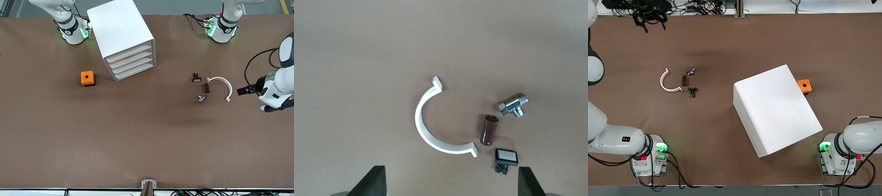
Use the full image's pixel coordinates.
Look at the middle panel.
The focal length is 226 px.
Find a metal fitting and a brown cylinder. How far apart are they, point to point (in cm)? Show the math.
Metal fitting: at (514, 104), depth ≈ 45.1 cm
Brown cylinder: at (489, 129), depth ≈ 46.9 cm
Difference across the image ≈ 7.1 cm
Depth difference = 46.9 - 45.1 = 1.8 cm
Distance = √(difference across the image² + depth difference²) = √(7.1² + 1.8²) = 7.3 cm
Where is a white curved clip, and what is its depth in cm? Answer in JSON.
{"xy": [431, 138], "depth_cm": 49.9}
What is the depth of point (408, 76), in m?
0.457
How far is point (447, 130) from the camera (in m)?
0.505
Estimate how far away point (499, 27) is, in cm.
41.1
